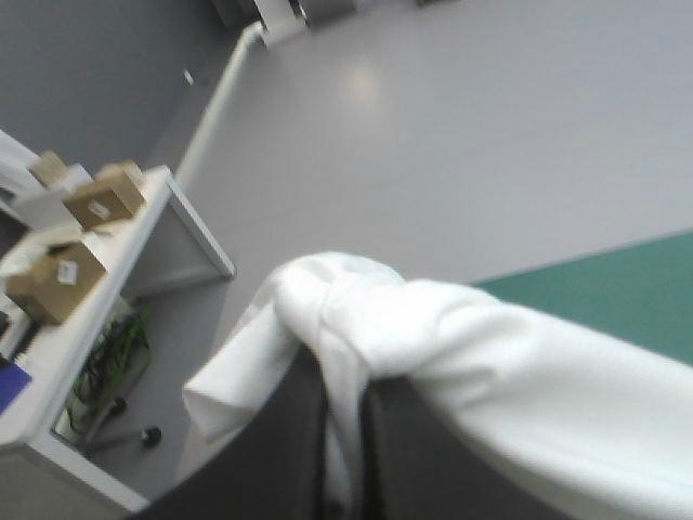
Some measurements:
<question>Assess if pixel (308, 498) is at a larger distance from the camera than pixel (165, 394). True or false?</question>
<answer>False</answer>
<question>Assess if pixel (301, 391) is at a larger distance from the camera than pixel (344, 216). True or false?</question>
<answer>False</answer>
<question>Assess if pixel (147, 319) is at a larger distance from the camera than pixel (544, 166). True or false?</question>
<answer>True</answer>
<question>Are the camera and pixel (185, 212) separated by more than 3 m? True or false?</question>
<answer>False</answer>
